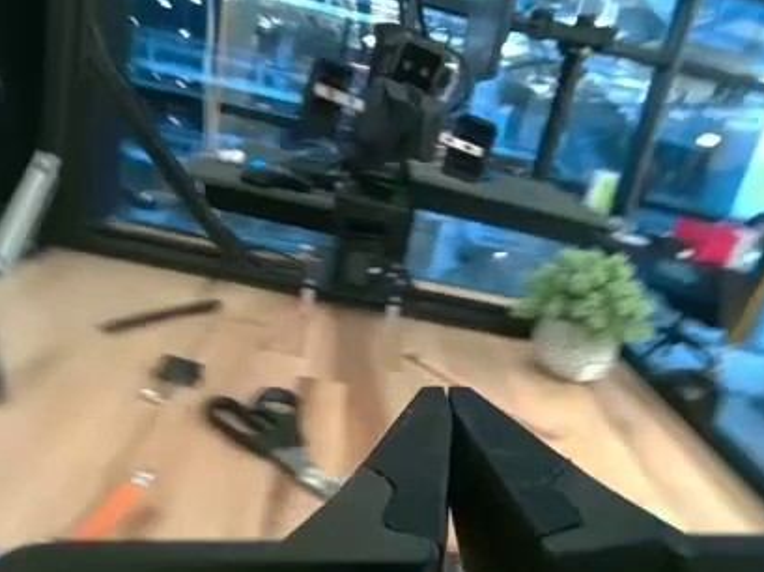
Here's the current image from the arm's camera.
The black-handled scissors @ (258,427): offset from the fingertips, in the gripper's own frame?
left by 4.4 in, then down by 7.2 in, then forward by 11.3 in

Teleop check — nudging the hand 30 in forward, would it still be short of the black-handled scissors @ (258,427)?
no

